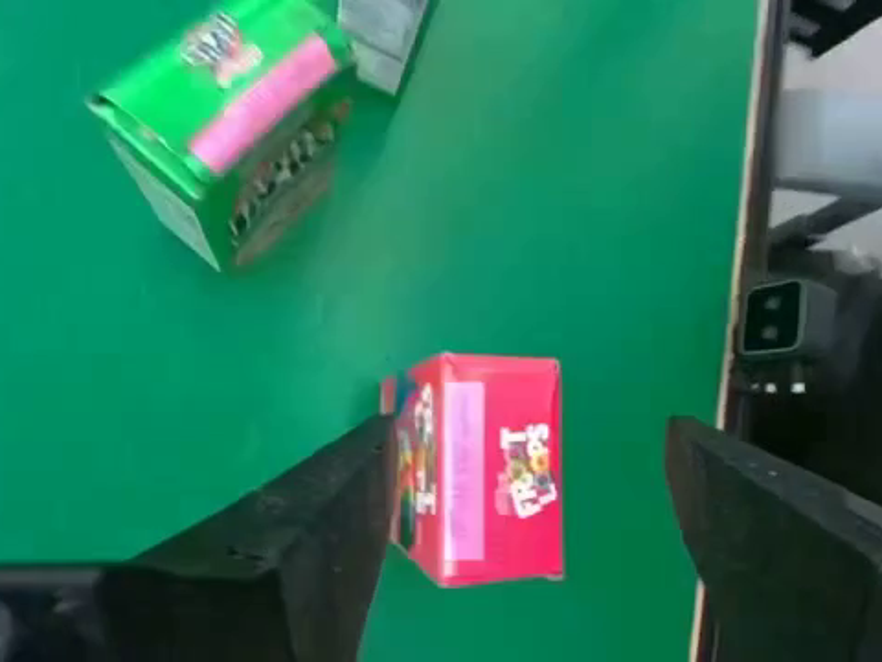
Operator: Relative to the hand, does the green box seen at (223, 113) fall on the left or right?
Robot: left
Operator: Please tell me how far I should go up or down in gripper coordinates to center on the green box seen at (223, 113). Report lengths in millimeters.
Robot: 58 mm up
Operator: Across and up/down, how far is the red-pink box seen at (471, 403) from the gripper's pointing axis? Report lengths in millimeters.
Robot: 13 mm to the left, 29 mm down
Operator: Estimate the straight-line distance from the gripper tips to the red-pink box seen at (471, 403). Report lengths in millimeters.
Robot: ~80 mm
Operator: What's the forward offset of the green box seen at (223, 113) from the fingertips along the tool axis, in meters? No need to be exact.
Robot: ~0.09 m
